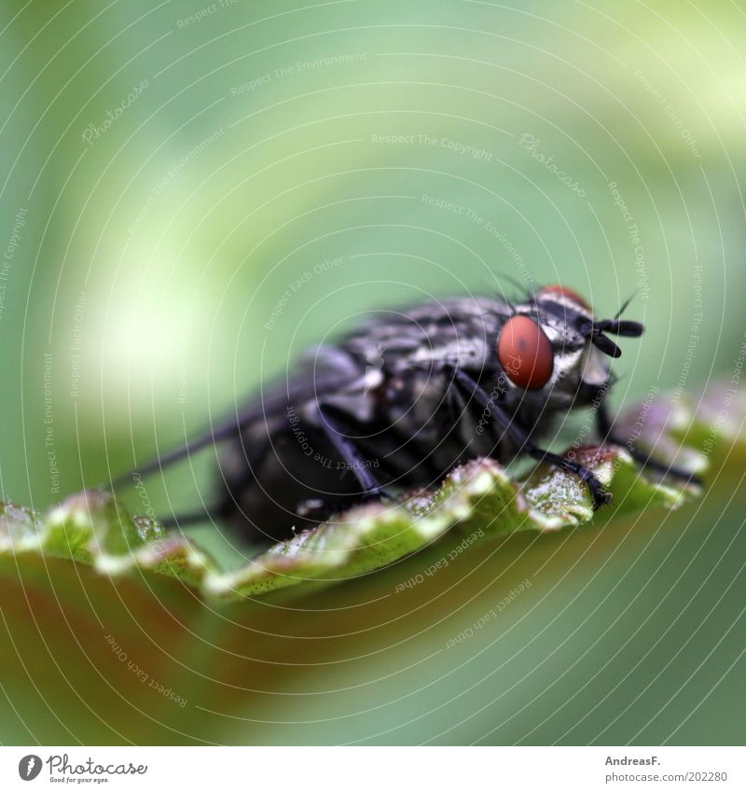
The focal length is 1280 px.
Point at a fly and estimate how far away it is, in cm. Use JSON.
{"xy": [413, 407], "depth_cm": 2.5}
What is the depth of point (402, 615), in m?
0.022
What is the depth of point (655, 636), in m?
0.026
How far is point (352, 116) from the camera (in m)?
0.029
